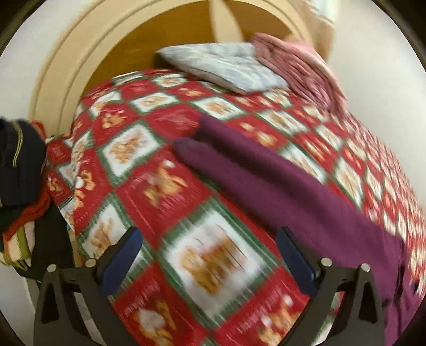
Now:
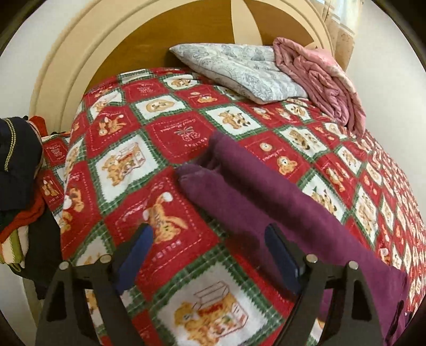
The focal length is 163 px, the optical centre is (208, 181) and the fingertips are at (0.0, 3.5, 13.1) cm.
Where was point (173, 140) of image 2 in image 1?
[169, 125]
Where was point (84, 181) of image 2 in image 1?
[94, 164]
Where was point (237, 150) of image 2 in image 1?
[224, 128]
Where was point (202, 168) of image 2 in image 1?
[195, 141]
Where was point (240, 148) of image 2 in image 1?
[226, 127]
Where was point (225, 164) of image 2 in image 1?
[214, 138]
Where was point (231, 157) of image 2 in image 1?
[218, 133]
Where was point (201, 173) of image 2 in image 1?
[194, 145]
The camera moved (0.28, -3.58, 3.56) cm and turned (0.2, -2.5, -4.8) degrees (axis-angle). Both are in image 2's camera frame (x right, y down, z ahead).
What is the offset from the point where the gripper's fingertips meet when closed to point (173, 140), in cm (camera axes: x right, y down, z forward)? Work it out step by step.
Same point in image 1: (169, 125)
Lens distortion: too large to triangulate
Depth ≈ 19.8 cm
Right of the camera ≈ -4.4 cm
Down from the camera ≈ -5.2 cm
Offset = (right, down, depth) - fingertips = (-4.4, -5.2, 19.8) - (0.0, 3.5, 13.1) = (-4.4, -8.7, 6.7) cm
Between the fingers? no
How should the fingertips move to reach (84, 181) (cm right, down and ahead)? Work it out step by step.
Same point in image 1: (94, 164)
Lens distortion: too large to triangulate
Depth ≈ 15.6 cm
Right of the camera ≈ -15.0 cm
Down from the camera ≈ -0.1 cm
Offset = (right, down, depth) - fingertips = (-15.0, -0.1, 15.6) - (0.0, 3.5, 13.1) = (-15.0, -3.6, 2.5) cm
Between the fingers? no
